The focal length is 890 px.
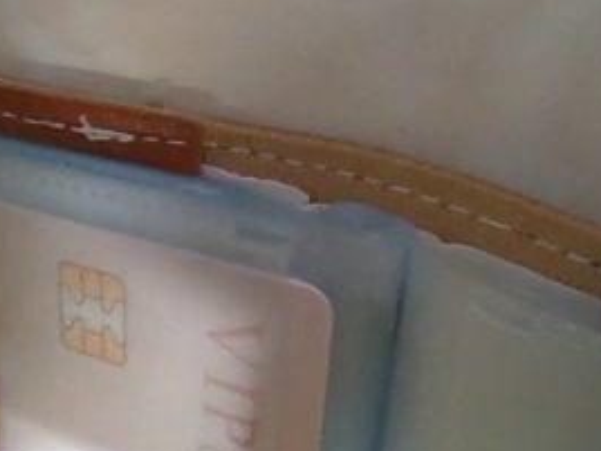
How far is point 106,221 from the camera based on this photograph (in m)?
0.09

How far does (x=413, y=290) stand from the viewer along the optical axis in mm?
88

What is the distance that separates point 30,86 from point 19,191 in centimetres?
1.2

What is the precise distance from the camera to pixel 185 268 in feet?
0.30

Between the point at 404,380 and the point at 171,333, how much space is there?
0.082 feet

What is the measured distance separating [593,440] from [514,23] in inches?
1.58

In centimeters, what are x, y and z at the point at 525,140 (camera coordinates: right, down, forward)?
(2.1, -0.8, 8.3)

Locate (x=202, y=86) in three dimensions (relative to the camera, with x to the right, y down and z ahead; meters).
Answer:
(-0.010, -0.015, 0.092)

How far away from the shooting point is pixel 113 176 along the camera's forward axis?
93mm

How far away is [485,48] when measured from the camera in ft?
0.27

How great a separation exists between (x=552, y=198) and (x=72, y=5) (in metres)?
0.05

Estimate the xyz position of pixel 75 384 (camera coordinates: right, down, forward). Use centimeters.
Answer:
(-2.6, 1.9, 10.2)

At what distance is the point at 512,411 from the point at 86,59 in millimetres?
58

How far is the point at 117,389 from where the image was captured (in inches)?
3.92

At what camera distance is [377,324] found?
0.09m

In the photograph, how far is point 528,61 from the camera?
0.263 feet

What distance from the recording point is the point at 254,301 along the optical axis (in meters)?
0.09

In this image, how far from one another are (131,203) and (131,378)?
21 mm
